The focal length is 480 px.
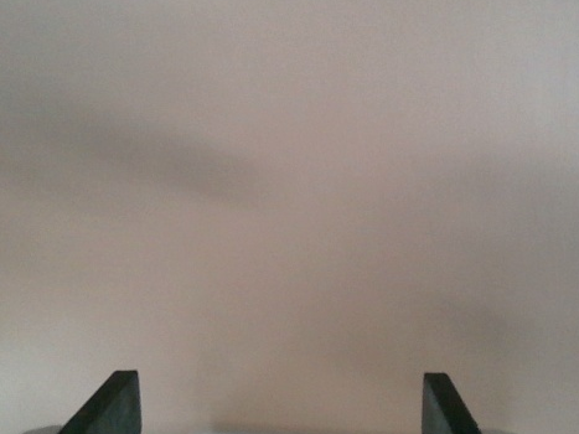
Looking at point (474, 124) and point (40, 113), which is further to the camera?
point (40, 113)

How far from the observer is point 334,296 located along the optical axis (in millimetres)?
385

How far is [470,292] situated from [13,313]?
384mm

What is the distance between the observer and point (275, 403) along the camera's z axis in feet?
1.40

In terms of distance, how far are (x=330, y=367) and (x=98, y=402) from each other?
0.988 feet

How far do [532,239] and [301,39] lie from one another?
0.22 m

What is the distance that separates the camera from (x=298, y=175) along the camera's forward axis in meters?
0.35

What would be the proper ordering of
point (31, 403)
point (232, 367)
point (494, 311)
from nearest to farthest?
point (494, 311)
point (232, 367)
point (31, 403)

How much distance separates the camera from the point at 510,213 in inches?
13.65

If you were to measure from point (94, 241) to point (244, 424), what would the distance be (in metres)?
0.21

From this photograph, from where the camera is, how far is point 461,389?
0.40 metres

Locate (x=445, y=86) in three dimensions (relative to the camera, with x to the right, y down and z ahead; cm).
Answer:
(10.7, -8.9, 32.3)

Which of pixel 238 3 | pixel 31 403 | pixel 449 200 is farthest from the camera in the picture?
pixel 31 403

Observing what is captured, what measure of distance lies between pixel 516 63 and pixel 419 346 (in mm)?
228

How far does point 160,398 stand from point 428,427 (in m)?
0.35

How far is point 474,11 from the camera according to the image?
30.6 centimetres

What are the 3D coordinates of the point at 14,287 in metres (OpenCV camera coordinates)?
(-0.231, 0.059, 0.412)

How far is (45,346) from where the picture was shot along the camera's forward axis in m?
0.43

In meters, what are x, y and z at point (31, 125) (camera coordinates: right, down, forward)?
(-0.191, -0.068, 0.364)

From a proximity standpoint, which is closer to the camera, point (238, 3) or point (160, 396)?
point (238, 3)

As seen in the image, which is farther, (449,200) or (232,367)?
(232,367)

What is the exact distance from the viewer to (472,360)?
15.40 inches

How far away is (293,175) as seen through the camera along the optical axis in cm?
35.5
